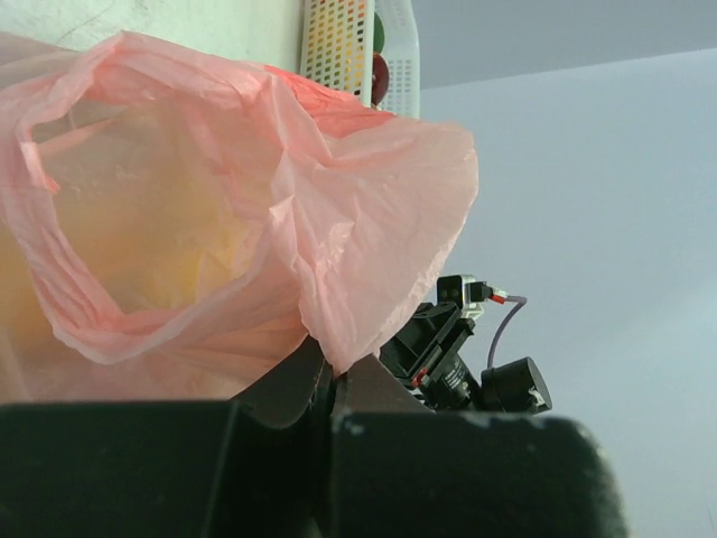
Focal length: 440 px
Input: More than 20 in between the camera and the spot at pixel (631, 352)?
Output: yes
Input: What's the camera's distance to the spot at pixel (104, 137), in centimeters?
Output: 19
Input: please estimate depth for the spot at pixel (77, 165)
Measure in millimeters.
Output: 194
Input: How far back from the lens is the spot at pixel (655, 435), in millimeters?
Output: 744
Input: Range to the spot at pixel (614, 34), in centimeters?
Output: 74
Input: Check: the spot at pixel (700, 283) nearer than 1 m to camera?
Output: yes
